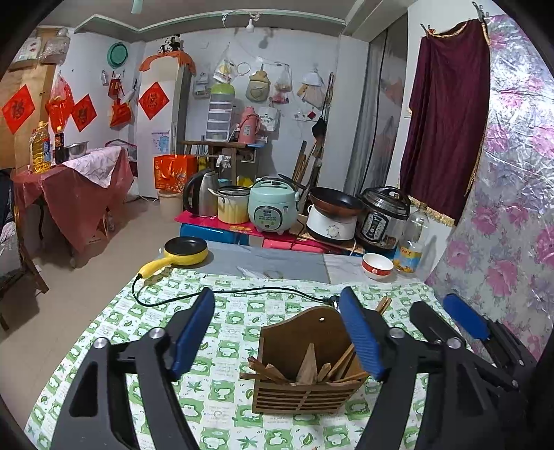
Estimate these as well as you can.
Let me know the depth of the spot at pixel <170, 183>. (in m) Round it. Answer: Roughly 1.7 m.
Give the depth of the spot at pixel <203, 173> relative to the camera. (in m) Round it. Answer: Roughly 0.9 m.
The spot at pixel <275, 126> or the spot at pixel <438, 312>: which one is nearer the camera? Answer: The spot at pixel <438, 312>.
Need to know the nearer one: the spot at pixel <138, 360> or the spot at pixel <232, 154>. Answer: The spot at pixel <138, 360>.
What is the distance between the camera and the spot at pixel <143, 103>? (in m) Round it. Answer: Roughly 1.7 m.
Please compute the straight-line distance between the spot at pixel <170, 183> and the spot at pixel <143, 103>. (in m) Round it. Answer: Roughly 1.1 m.
